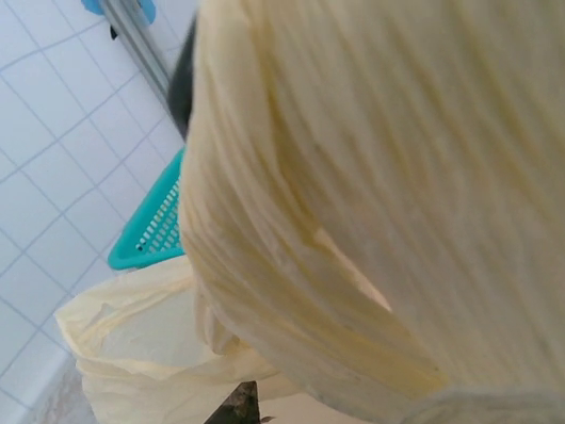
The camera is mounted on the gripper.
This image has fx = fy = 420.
measured fingertip distance to the basket at (147, 242):
44.2cm.
